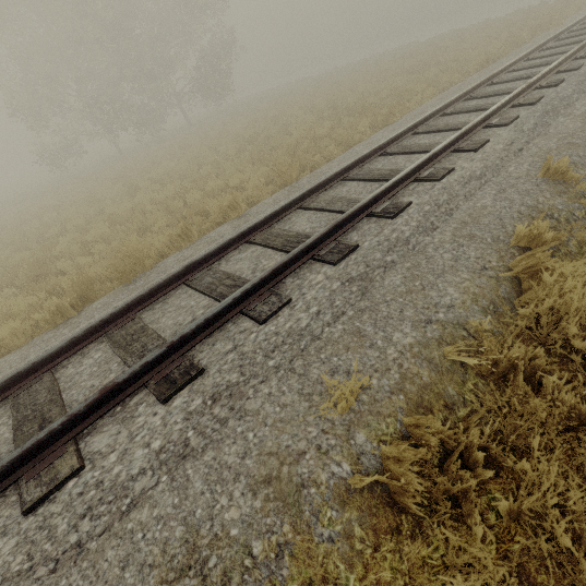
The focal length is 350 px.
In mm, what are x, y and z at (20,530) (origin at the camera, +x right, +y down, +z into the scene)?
(-2037, 1779, 2620)

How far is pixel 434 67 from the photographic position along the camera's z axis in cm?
1762

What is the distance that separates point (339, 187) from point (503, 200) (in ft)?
9.33

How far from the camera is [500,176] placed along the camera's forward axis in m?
5.25

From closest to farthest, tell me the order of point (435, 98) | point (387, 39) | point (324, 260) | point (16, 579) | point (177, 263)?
point (16, 579), point (324, 260), point (177, 263), point (435, 98), point (387, 39)

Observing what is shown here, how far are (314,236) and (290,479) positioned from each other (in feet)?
9.90

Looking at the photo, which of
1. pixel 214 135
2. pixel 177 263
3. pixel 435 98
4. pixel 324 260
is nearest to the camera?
pixel 324 260

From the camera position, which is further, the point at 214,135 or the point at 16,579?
the point at 214,135

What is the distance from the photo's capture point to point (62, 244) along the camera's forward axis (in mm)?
10220

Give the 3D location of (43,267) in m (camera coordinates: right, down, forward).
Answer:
(-6.19, -0.62, 8.78)

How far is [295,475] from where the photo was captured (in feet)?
8.17

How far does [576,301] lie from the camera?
112 inches

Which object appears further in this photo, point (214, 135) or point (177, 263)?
point (214, 135)

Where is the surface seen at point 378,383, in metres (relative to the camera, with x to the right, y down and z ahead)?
(0.72, 0.76, 2.92)

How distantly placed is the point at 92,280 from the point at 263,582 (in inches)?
271

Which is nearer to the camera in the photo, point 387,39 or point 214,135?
point 214,135

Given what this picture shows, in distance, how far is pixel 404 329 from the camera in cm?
331

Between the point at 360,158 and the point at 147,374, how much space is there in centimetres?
564

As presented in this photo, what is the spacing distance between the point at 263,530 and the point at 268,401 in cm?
101

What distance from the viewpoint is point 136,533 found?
249 cm

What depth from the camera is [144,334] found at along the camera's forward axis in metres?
4.29

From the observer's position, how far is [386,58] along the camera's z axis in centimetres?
2716
